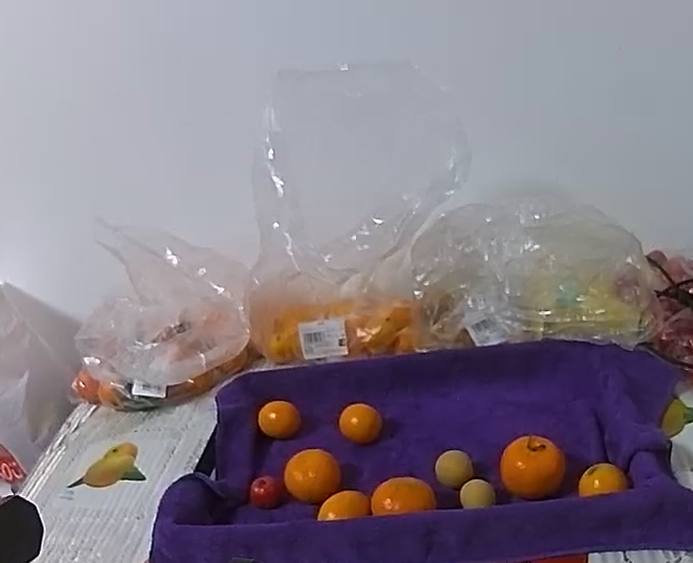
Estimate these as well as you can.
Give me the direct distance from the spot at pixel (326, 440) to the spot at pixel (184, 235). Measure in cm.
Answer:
35.5 cm.
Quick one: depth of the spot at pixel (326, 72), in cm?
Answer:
53.1 cm.
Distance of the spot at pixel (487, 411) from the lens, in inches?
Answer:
20.1 in.
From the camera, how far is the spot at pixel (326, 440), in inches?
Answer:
20.6 in.
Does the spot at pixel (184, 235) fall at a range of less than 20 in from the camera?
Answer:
No.
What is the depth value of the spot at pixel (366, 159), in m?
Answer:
0.542 m.
